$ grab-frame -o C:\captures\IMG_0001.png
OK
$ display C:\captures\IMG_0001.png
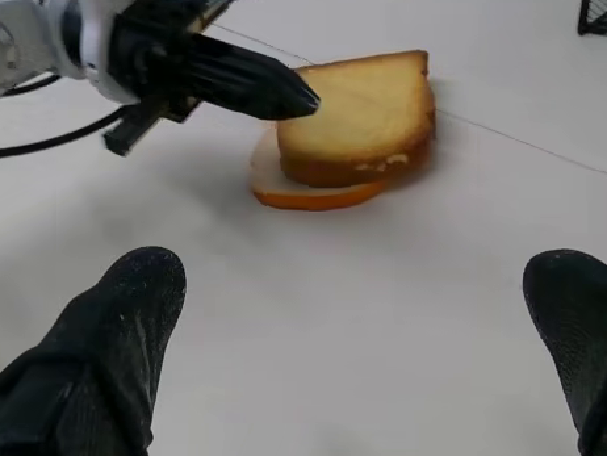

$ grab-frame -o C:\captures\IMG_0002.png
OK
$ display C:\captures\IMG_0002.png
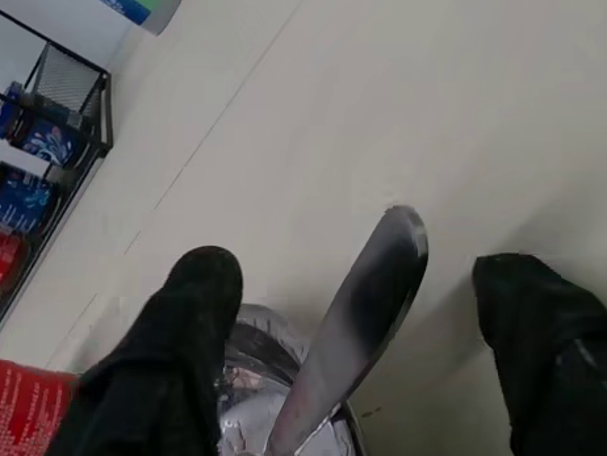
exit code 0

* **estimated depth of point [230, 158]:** 250 millimeters
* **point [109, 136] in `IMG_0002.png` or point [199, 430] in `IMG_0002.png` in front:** Point [199, 430] in `IMG_0002.png`
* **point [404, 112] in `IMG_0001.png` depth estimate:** 338 millimeters
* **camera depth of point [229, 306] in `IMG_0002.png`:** 101 millimeters
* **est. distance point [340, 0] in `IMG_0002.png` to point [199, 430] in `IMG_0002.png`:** 197 millimeters
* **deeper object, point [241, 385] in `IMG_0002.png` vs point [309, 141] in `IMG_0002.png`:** Point [309, 141] in `IMG_0002.png`
